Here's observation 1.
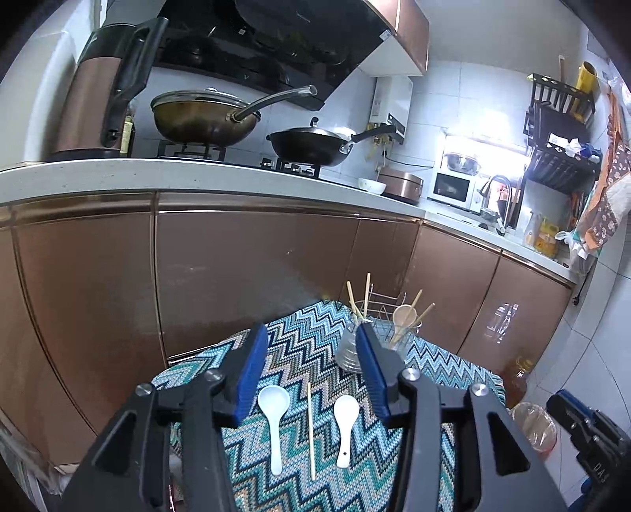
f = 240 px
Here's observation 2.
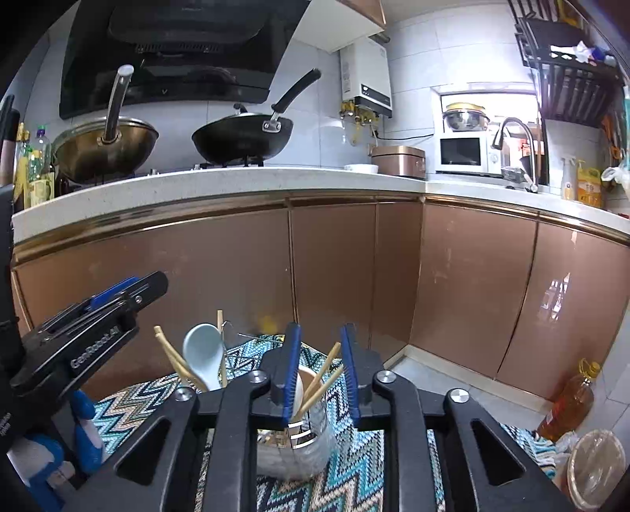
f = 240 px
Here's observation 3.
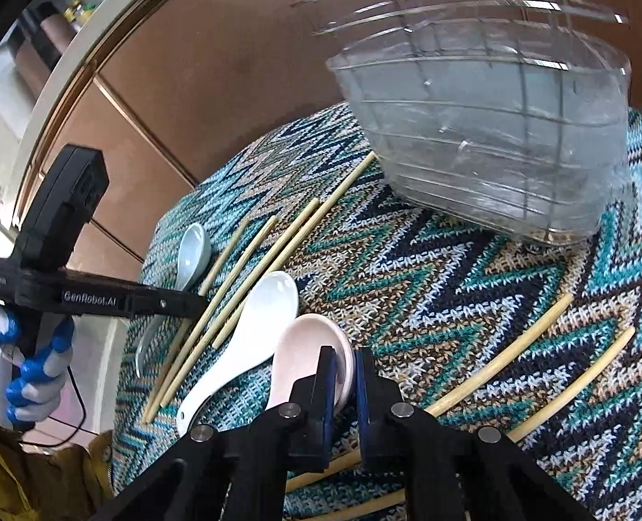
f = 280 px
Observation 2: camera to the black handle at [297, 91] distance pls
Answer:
About 46.2 cm.
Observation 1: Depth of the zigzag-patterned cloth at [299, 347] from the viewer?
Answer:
50.3 cm from the camera.
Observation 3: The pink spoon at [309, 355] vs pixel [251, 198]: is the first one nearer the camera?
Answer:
Yes.
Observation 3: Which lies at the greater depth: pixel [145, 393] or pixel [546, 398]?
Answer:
Pixel [145, 393] is the more distant one.
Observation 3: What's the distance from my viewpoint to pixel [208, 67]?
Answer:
Depth: 27.8 cm.
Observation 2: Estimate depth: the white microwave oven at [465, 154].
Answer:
About 106.5 cm.
